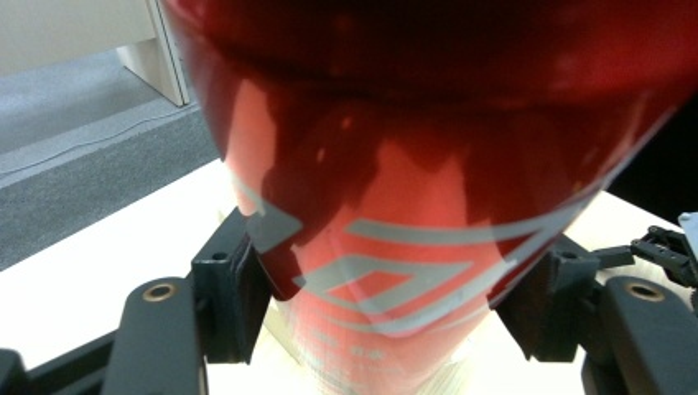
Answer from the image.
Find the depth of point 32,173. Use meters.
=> ~1.268 m.
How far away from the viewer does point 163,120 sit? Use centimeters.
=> ~154.2 cm.
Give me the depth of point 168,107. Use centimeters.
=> ~161.4 cm.
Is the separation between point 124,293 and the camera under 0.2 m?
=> No.
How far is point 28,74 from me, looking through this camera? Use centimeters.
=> ~169.6 cm.
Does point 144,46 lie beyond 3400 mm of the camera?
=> No.
